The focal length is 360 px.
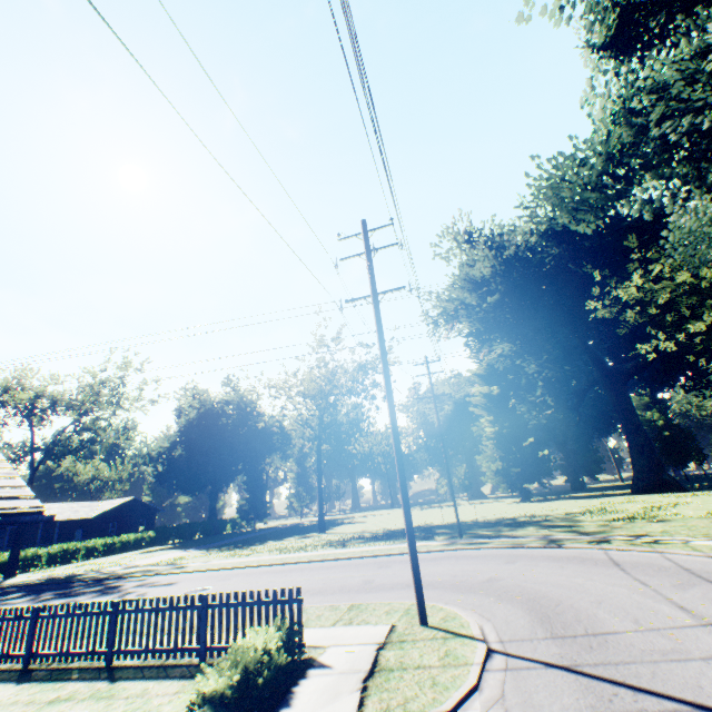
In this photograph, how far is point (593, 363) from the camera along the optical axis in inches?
1519

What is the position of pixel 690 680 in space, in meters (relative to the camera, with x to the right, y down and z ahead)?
(4.84, 4.70, 5.16)

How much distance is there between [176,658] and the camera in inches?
319

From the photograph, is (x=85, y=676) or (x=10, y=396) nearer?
(x=85, y=676)

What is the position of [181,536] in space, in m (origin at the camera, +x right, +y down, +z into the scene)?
(-25.17, 26.14, 51.47)

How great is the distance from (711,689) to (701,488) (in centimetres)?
4305

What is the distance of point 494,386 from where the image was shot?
52312 mm

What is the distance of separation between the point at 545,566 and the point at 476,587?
11.0 ft

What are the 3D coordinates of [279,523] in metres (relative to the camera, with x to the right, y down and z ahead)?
(-15.08, 33.13, 70.44)

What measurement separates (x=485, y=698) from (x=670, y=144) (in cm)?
2399

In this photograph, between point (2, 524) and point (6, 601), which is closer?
point (2, 524)

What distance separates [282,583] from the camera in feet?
49.2

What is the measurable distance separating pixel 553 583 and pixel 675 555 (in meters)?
5.22

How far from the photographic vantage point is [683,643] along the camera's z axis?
6.23 m

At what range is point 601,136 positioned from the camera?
18.6 m

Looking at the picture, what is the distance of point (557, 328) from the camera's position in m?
36.5

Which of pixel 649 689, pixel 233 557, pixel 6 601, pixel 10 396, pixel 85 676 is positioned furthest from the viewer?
pixel 10 396

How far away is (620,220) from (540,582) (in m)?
36.9

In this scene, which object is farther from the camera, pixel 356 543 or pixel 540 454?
pixel 540 454

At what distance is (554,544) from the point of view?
15812mm

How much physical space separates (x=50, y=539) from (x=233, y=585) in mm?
52569

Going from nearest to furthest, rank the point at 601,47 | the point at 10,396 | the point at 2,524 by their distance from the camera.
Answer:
the point at 2,524 → the point at 601,47 → the point at 10,396

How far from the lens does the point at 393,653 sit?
6941mm
